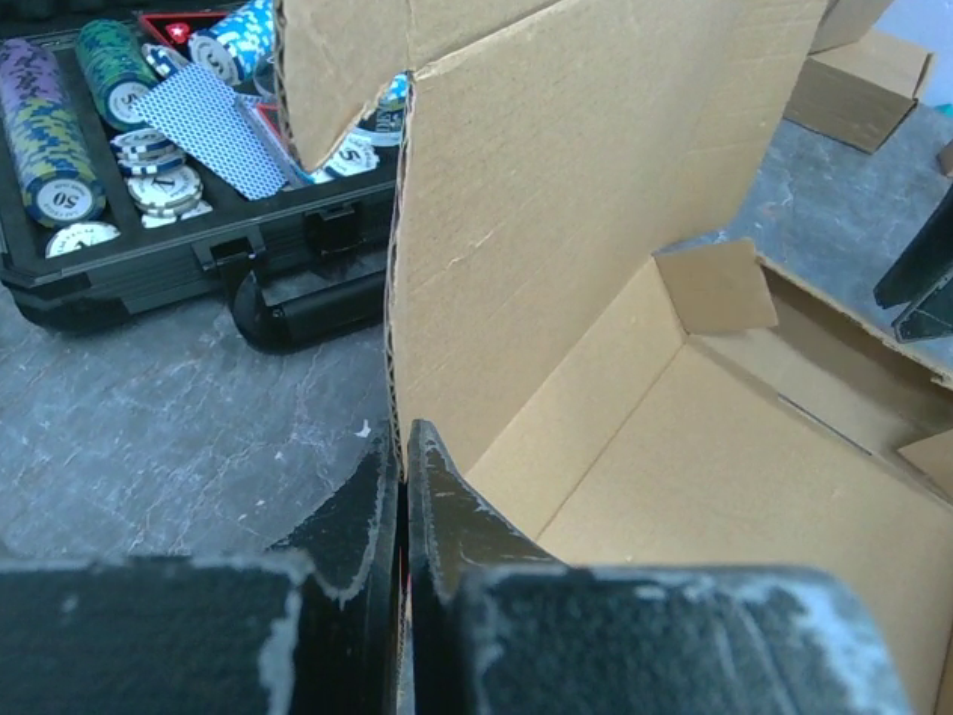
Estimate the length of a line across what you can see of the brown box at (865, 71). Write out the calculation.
Real size ≈ 9.9 cm
Edge pixels: (838, 139), (881, 32)
Apparent size = √((881 − 838)² + (139 − 32)²) = 115 px
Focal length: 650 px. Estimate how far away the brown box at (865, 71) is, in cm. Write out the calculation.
Depth = focal length × real size ÷ apparent size = 650 × 9.9 ÷ 115 = 56.0 cm
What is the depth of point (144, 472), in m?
0.32
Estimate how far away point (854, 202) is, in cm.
49.9
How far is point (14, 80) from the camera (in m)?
0.37
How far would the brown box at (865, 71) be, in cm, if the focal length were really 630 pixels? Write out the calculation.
Depth = focal length × real size ÷ apparent size = 630 × 9.9 ÷ 115 = 54.2 cm
